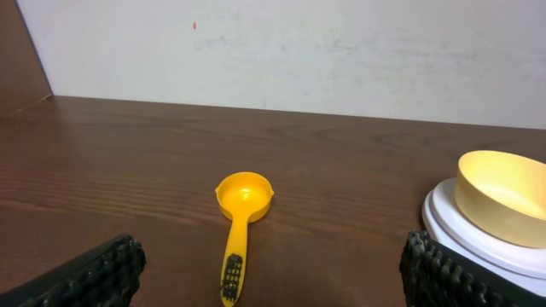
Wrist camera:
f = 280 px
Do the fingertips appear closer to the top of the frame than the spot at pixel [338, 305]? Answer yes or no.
Yes
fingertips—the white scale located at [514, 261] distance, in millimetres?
Approx. 277 mm
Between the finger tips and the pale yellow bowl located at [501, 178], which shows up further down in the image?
The finger tips
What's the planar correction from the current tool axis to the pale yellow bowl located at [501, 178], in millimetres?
Right by 266 mm and down by 97 mm
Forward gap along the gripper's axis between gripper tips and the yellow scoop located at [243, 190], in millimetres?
Approx. 223 mm
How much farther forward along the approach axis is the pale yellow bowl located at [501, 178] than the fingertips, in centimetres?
Approx. 20.7 cm
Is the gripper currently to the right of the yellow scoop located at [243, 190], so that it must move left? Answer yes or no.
Yes
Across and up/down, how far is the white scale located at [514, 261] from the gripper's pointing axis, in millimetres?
Right by 220 mm and down by 127 mm
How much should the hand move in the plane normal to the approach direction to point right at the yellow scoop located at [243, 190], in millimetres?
Left by 40 mm and down by 123 mm
